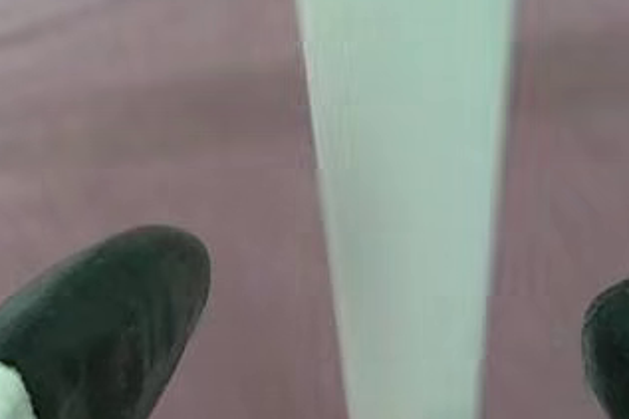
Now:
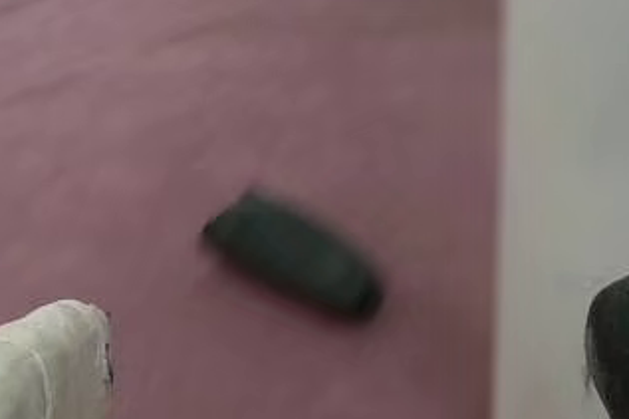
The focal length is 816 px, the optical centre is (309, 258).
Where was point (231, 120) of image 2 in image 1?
[0, 261]
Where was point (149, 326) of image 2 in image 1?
out of view
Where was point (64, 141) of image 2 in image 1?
out of view
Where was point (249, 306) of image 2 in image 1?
out of view
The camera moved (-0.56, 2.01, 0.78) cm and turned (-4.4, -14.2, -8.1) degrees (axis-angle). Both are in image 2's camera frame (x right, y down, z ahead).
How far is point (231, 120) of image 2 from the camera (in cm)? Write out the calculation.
In image 1: (0, 261)
Lens distortion: small
With the camera's turn undone = (0, 261) rotated by (4.4, 14.2, 8.1) degrees = (221, 172)
Disparity in y = 172 - 120 = 52 px
Pixels from centre = 172 - 258 = -86 px
Depth = (focal length * move down - pixels from centre * move ahead) / disparity = (816 * 2.01 - (-86) * 0.78) / 52 = (1640.16 - (-67.08)) / 52 = 1707.24 / 52 = 32.8 cm
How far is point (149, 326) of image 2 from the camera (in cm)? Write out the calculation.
In image 1: out of view, so can't triangulate
Depth by eye ≈ 23.8 cm
